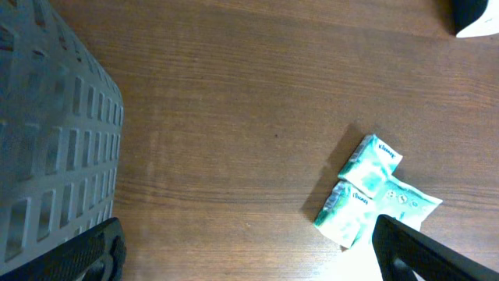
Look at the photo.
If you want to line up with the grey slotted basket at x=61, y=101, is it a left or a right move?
Left

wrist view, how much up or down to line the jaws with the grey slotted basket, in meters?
Up 0.028 metres

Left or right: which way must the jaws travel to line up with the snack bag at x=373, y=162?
Right

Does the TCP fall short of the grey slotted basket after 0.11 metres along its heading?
No

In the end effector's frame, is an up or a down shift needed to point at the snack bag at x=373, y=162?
Down

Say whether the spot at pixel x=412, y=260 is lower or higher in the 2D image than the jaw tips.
Lower

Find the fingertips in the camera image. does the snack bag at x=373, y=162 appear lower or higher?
Higher

